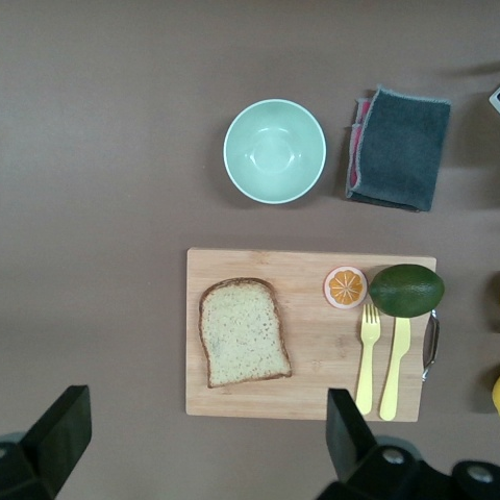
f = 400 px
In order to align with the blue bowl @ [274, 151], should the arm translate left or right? right
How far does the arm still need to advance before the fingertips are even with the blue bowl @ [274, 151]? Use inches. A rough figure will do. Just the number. 15
